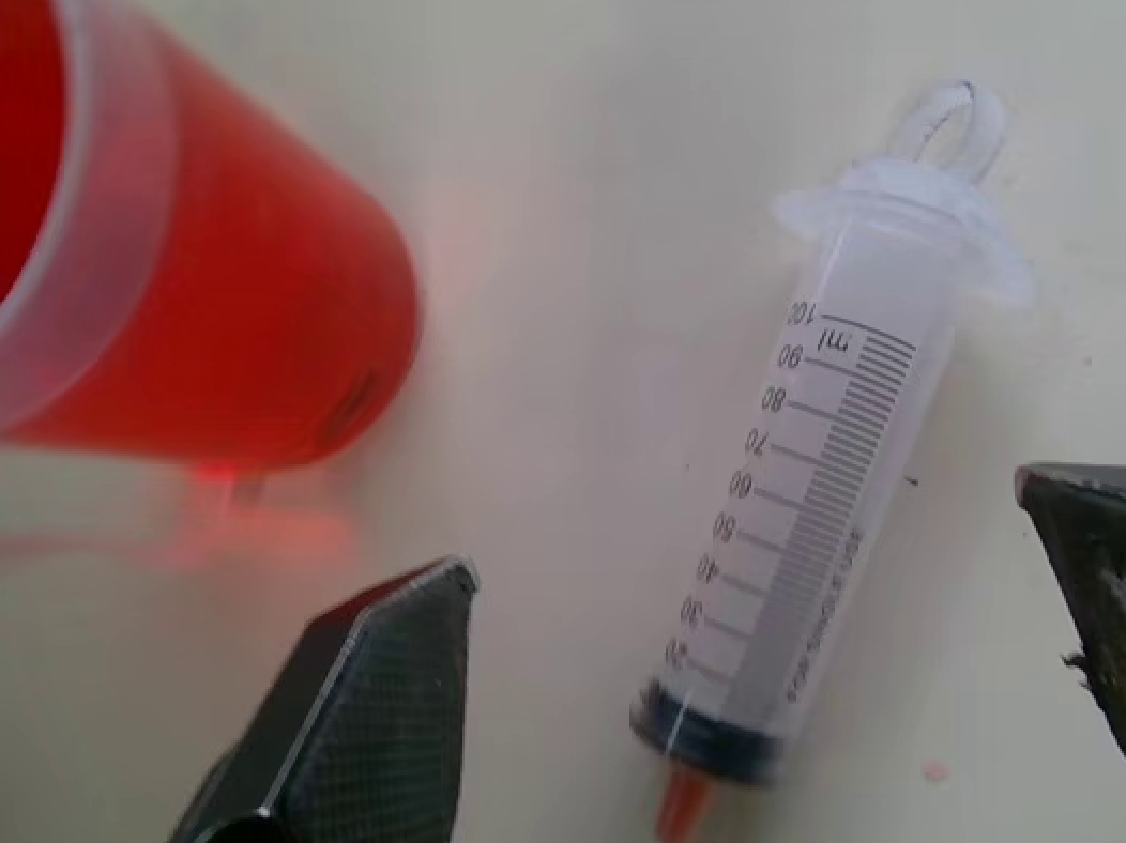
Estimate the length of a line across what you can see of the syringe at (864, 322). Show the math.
True size ≈ 16.3 cm
Edge pixels: (645, 741), (985, 93)
Apparent size = √((985 - 645)² + (741 - 93)²) = 732 px
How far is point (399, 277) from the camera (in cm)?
19.8
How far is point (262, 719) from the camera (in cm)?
6.7
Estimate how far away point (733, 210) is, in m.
0.198
